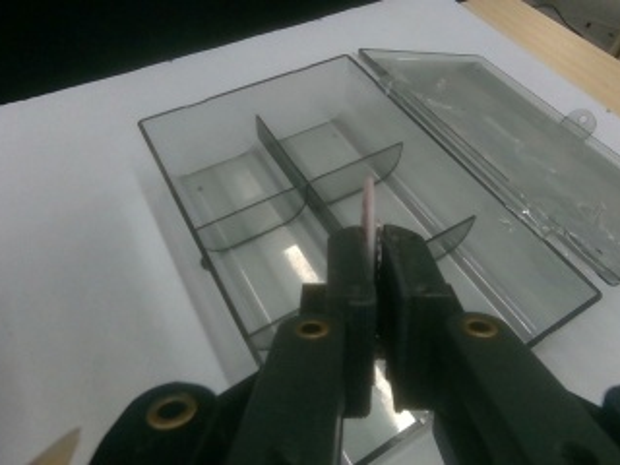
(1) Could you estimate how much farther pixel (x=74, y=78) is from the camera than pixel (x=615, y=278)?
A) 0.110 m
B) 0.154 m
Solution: B
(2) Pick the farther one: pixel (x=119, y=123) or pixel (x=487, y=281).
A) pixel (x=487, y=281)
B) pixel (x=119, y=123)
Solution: B
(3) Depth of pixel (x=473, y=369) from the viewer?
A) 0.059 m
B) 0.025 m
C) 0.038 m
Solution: A
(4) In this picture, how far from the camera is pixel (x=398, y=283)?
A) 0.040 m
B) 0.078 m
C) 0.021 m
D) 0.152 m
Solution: B
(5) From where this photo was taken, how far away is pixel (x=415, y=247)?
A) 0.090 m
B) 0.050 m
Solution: A
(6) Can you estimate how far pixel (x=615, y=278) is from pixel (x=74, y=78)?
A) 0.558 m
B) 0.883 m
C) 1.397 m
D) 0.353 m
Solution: D
